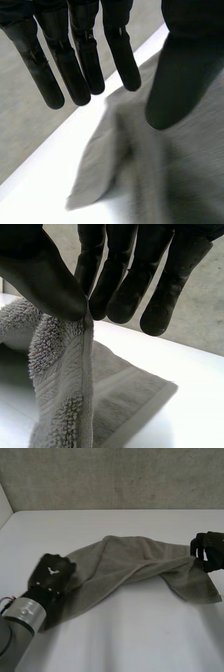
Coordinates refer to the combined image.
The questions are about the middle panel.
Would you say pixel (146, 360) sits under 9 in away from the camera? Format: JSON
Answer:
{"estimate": false}
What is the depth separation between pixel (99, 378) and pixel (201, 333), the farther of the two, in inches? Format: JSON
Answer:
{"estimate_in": 11.8}
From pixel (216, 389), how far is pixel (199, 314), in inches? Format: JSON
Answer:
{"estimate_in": 11.4}
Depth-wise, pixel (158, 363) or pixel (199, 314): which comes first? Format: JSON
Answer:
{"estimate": "pixel (158, 363)"}
